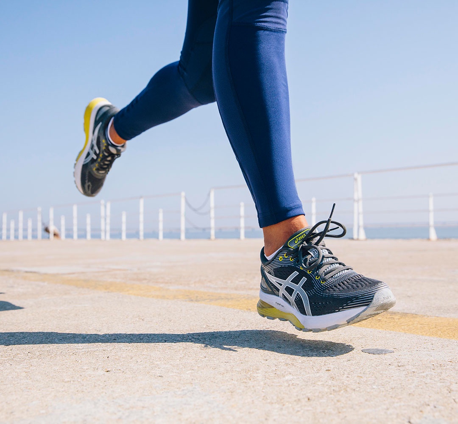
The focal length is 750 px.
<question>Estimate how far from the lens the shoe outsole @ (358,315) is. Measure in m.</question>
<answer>1.35 m</answer>
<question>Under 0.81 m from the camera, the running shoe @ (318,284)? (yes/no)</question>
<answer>no</answer>
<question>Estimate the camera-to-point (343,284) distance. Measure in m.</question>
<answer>1.40 m</answer>
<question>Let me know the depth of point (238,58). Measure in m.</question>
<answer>1.52 m</answer>
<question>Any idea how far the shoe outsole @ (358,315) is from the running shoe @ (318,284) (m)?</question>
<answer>0.11 m</answer>
